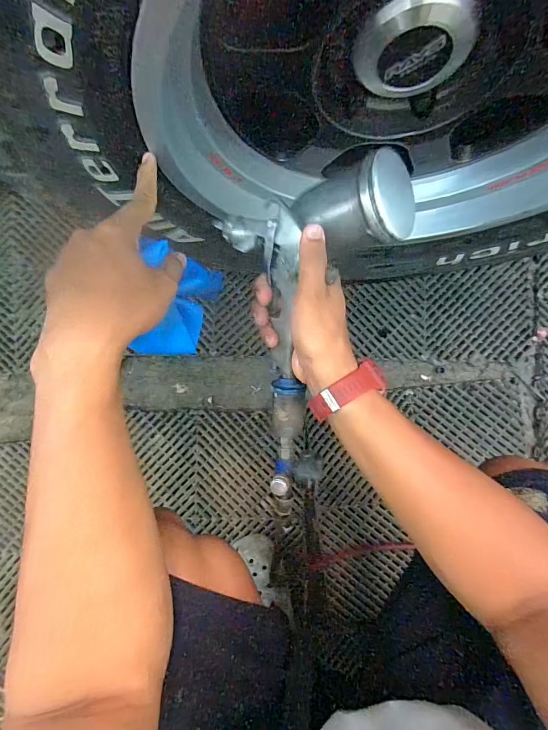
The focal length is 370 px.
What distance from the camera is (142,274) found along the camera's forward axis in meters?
0.282

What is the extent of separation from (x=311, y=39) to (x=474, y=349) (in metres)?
0.575

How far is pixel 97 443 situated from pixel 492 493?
0.298m

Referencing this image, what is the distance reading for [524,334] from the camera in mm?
713

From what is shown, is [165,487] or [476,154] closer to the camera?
[476,154]

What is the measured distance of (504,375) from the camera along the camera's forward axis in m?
0.709

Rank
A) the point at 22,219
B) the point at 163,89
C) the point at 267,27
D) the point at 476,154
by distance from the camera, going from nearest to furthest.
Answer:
1. the point at 163,89
2. the point at 267,27
3. the point at 476,154
4. the point at 22,219

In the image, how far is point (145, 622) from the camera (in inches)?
9.44

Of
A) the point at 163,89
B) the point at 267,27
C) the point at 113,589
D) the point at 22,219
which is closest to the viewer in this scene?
the point at 113,589

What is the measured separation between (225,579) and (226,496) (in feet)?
1.181

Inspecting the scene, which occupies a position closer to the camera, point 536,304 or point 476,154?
point 476,154

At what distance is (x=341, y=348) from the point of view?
0.335m

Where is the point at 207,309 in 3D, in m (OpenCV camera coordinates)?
(-0.128, -0.107, 0.713)

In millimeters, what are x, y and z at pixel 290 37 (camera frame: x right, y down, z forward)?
(15, -292, 332)

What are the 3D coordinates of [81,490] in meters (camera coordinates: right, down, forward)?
(-0.124, 0.081, 0.239)

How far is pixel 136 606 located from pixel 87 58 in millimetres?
339

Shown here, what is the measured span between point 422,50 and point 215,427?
0.597m

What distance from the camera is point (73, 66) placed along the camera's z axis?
0.724 ft

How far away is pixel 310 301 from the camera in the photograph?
326 mm

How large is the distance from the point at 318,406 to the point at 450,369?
47.9 centimetres

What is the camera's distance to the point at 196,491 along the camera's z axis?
2.285ft

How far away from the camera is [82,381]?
24.1cm

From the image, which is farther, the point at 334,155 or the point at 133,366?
the point at 133,366
